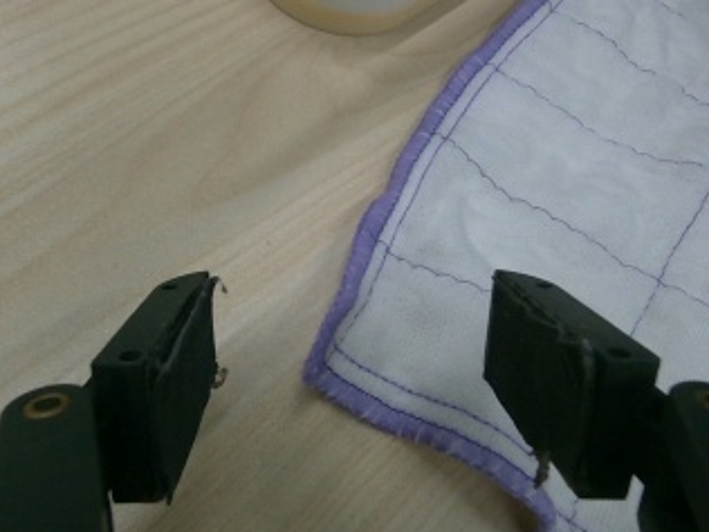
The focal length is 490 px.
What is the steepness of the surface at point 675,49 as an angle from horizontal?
1°.

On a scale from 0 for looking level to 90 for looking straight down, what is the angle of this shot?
63°.

